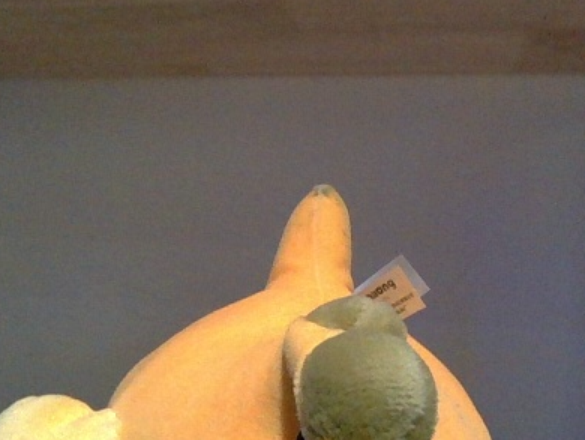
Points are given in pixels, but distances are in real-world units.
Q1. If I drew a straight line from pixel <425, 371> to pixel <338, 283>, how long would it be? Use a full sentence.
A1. Measured point to point, pixel <425, 371> and pixel <338, 283> are 11.8 cm apart.

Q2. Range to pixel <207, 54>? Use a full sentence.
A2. The distance between the lens and pixel <207, 54> is 49.4 cm.

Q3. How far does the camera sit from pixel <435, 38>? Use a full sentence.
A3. Pixel <435, 38> sits 45.0 cm from the camera.

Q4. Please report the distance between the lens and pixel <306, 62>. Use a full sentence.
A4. In this image, the depth of pixel <306, 62> is roughly 49.6 cm.

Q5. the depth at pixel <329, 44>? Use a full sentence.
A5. From the lens, pixel <329, 44> is about 46.2 cm away.

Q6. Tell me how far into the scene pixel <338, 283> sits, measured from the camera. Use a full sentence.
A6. From the look of it, pixel <338, 283> is 20.1 cm from the camera.

